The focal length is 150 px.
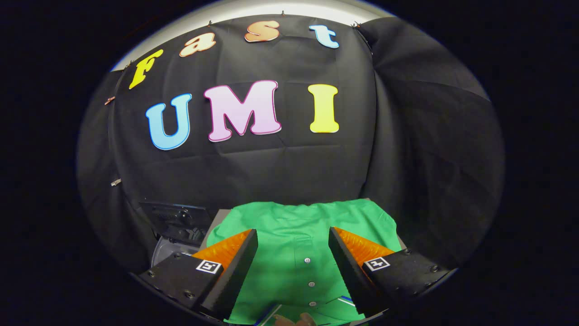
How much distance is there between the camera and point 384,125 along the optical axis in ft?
2.35

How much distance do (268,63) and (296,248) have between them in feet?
2.76

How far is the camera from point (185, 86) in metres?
0.49

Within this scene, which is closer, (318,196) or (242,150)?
(242,150)

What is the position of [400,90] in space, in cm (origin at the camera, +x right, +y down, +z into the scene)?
(58.8, -49.3, 53.2)

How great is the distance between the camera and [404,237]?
2.198 feet

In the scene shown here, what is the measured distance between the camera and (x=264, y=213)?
0.28 m

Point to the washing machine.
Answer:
[169,251]

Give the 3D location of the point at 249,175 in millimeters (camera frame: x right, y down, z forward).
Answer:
(-232, 38, 769)

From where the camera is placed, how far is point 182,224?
1.111 feet

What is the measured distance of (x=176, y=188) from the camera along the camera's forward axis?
681 mm

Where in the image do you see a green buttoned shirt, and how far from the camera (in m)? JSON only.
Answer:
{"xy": [298, 226], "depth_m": 0.249}

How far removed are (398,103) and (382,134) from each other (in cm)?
25.2

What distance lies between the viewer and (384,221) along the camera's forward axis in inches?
9.77

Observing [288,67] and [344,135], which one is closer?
[288,67]

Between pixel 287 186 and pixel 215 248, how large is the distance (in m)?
0.75

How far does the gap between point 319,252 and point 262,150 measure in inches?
24.85

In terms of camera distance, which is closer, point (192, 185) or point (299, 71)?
point (299, 71)

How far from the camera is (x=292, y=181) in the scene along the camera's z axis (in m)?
0.84
